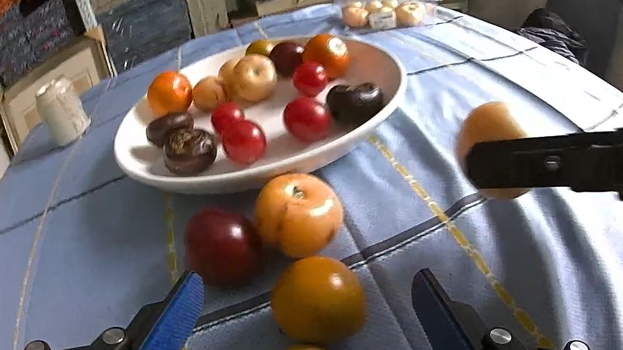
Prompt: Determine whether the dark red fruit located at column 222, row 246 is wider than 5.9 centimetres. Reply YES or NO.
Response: NO

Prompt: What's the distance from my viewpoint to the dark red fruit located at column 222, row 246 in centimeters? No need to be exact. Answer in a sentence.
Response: The distance between the lens and the dark red fruit located at column 222, row 246 is 14 centimetres.

